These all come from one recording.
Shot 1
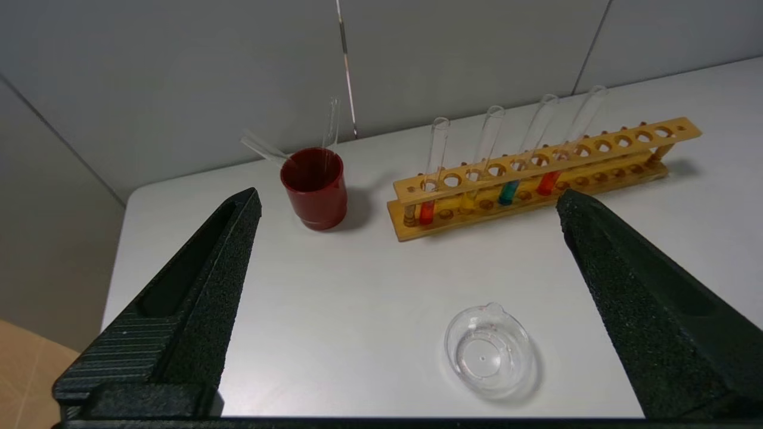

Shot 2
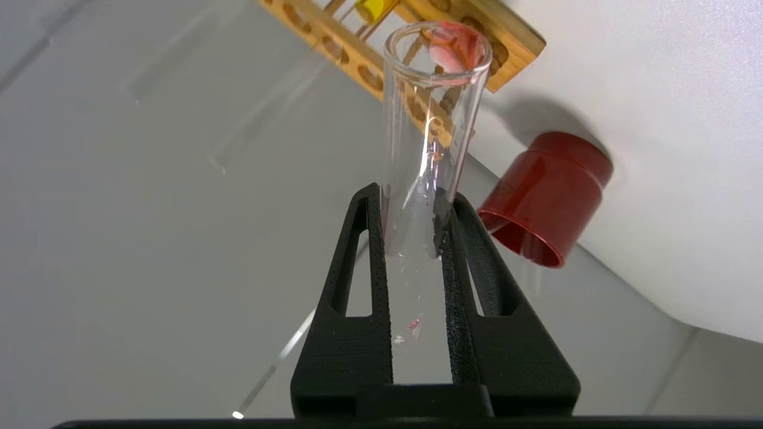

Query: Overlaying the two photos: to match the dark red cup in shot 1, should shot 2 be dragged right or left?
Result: left
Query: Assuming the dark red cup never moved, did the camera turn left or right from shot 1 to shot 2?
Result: left
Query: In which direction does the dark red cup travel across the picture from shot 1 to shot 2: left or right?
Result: right
